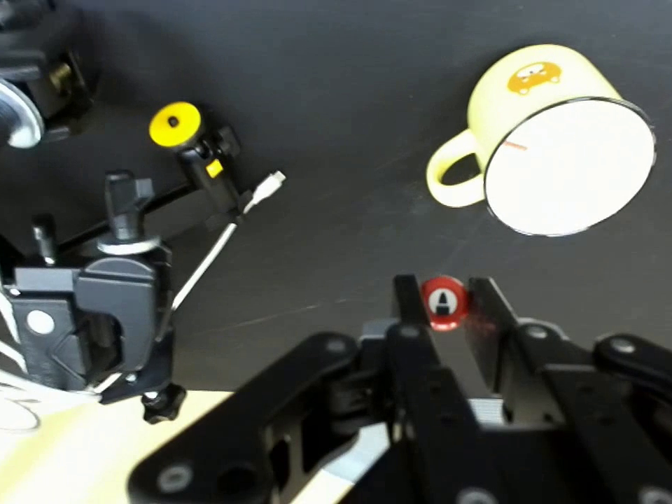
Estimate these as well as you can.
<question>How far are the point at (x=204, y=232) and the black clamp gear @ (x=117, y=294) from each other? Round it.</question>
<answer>0.14 metres</answer>
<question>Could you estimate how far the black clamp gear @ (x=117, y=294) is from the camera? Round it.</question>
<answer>0.31 metres</answer>
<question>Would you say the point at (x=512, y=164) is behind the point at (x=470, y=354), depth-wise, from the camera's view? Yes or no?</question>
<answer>no</answer>
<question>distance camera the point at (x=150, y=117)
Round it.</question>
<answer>0.37 metres</answer>
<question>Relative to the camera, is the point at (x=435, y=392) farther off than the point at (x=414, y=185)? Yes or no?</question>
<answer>no</answer>
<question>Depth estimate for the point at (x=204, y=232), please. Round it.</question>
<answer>0.44 metres</answer>
